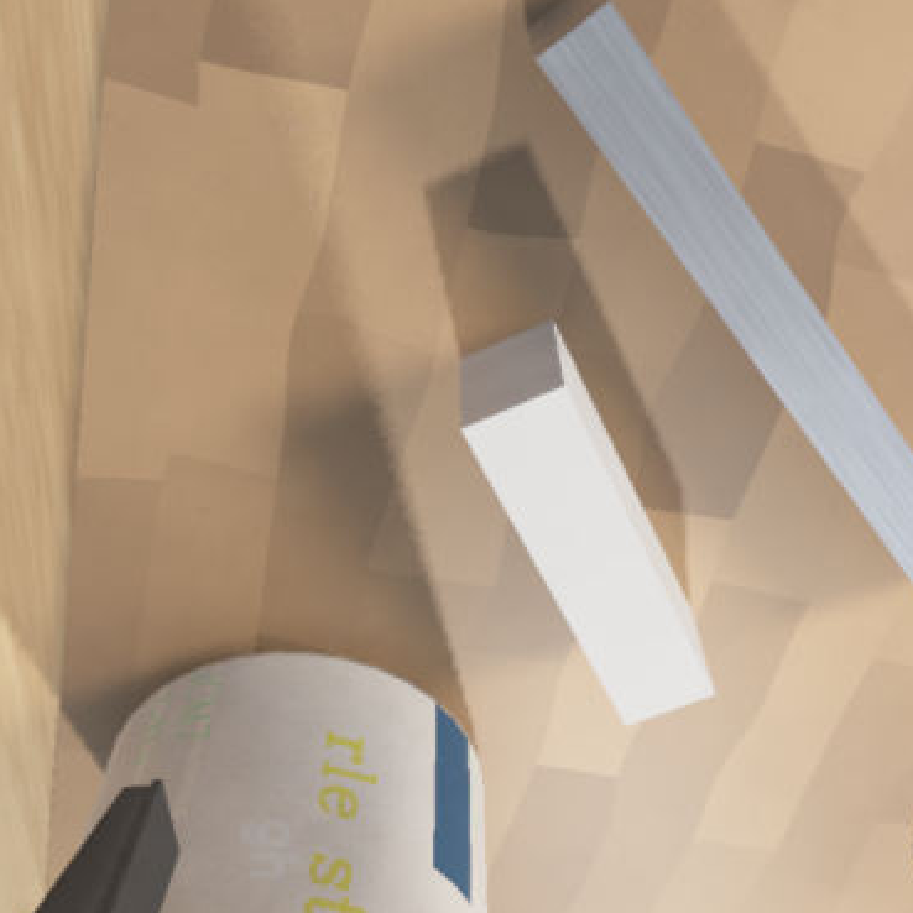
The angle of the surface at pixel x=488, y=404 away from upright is 1 deg.
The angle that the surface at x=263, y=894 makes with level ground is 90 deg.
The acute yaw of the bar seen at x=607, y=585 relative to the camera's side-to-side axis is 64 deg.
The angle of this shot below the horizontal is 58 deg.
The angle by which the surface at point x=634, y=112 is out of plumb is 90 deg.
